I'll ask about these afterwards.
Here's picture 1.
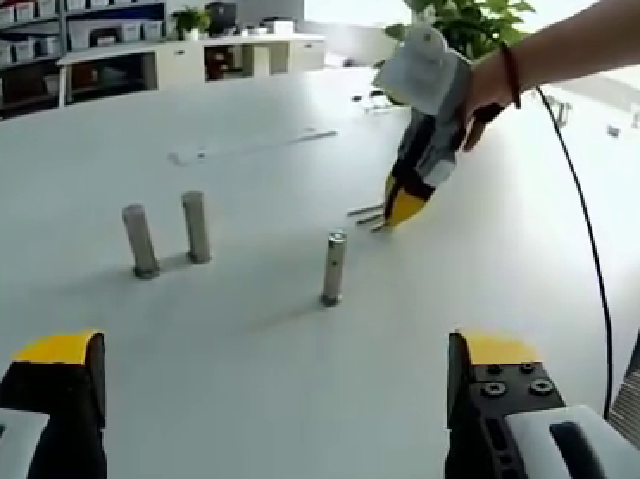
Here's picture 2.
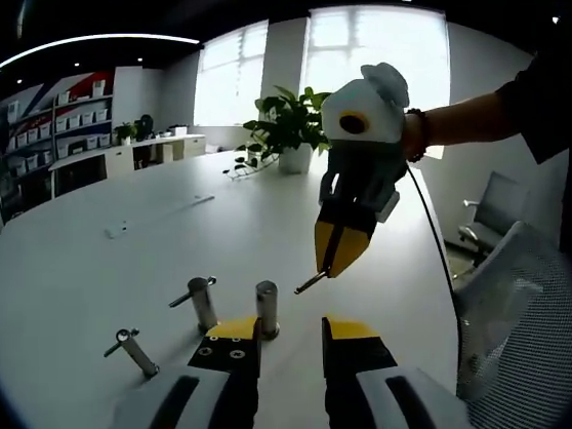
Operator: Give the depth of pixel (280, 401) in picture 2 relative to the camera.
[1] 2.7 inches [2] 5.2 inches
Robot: 2
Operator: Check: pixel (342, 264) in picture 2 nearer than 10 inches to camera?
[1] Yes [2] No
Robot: 1
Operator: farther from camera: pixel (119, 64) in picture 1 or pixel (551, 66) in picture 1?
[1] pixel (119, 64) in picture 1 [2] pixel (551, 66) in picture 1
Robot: 1
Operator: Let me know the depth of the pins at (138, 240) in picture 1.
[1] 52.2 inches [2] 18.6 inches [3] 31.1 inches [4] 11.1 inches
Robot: 4
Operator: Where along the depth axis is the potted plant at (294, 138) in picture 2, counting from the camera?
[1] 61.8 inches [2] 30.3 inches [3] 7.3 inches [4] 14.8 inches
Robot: 2
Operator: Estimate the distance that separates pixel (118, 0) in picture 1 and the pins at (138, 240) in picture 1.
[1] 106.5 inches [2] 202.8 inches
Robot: 2
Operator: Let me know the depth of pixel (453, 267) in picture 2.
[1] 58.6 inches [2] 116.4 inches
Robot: 1
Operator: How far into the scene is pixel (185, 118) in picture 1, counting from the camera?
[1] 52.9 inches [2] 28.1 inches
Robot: 2
